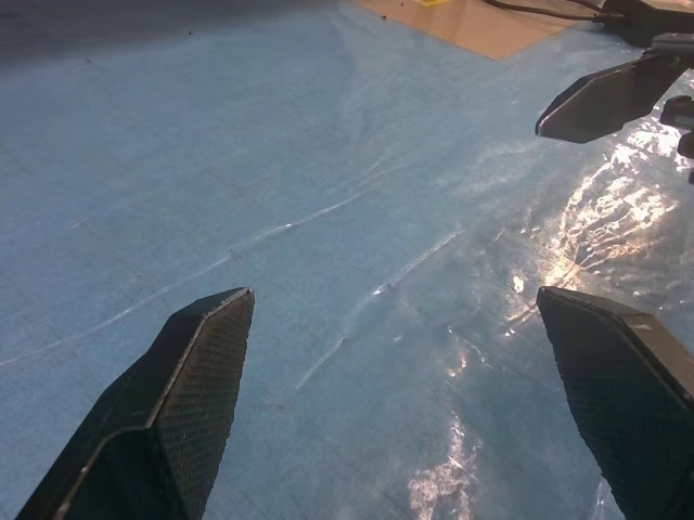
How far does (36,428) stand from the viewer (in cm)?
13.9

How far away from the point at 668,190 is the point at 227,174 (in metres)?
0.307

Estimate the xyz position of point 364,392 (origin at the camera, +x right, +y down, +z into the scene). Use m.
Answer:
(0.005, 0.049, 0.163)

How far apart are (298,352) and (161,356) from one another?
10.4 cm

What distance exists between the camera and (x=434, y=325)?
0.190 m

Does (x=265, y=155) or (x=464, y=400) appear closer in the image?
(x=464, y=400)

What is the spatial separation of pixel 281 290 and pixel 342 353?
0.042 metres

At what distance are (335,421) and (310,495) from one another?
0.026 meters

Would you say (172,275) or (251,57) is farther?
(251,57)

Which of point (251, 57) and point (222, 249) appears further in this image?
point (251, 57)

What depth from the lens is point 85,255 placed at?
19.3 centimetres

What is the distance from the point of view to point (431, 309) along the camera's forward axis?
0.196 meters

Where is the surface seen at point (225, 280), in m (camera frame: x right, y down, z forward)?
(-0.057, 0.007, 0.193)

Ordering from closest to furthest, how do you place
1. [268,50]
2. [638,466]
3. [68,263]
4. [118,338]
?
1. [638,466]
2. [118,338]
3. [68,263]
4. [268,50]

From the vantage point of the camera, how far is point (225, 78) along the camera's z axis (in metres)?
0.341

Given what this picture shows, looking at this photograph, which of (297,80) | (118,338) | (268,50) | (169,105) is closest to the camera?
(118,338)

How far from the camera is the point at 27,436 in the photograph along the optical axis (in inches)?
5.40

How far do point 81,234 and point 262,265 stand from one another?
88 millimetres

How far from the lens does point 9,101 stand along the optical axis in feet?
0.910

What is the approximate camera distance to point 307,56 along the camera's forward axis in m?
0.395

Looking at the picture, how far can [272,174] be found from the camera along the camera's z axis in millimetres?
255

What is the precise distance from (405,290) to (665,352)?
5.38 inches

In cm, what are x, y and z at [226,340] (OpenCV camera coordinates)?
(-2.5, 1.5, 8.6)
